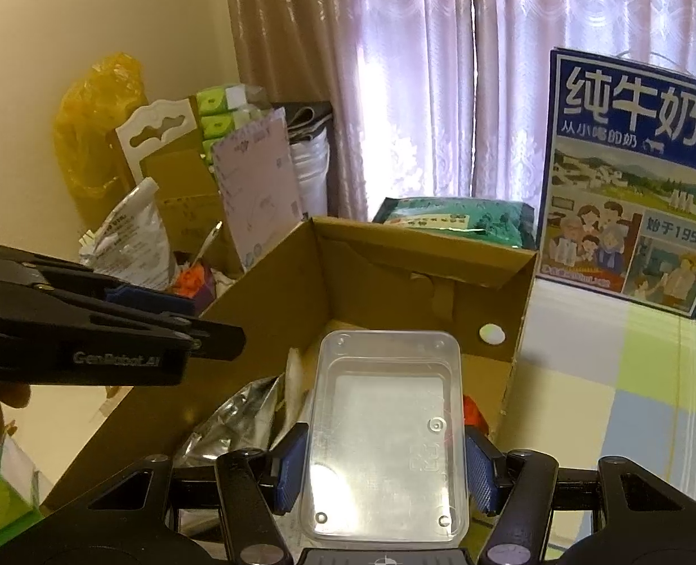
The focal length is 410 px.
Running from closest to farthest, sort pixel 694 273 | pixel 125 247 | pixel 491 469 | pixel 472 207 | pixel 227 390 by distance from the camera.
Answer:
pixel 491 469
pixel 227 390
pixel 694 273
pixel 472 207
pixel 125 247

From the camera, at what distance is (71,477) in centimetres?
19.4

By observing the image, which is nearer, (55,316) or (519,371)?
(55,316)

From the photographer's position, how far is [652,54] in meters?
0.877

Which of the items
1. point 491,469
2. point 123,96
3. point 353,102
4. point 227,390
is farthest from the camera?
point 353,102

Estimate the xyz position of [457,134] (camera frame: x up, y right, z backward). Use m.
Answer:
(0.525, 0.369, -1.374)

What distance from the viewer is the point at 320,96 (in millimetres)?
1551

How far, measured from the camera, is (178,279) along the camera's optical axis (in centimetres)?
101.5

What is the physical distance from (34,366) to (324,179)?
1494 mm

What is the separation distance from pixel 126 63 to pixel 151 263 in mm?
783

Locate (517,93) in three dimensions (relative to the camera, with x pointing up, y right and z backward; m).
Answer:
(0.631, 0.528, -1.192)

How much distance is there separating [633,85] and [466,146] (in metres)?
1.121

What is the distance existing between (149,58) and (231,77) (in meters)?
0.416

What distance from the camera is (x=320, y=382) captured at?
14.0 centimetres

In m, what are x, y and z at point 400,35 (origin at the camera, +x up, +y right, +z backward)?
(0.862, 0.158, -1.270)

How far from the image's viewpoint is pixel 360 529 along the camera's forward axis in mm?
104

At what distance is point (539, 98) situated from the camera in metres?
1.168

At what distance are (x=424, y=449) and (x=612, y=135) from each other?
389 millimetres

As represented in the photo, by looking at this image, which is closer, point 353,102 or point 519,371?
point 519,371

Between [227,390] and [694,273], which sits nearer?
[227,390]

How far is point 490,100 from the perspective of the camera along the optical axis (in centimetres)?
124.1

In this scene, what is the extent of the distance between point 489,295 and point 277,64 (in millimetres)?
1627

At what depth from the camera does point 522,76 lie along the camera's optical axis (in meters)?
1.153
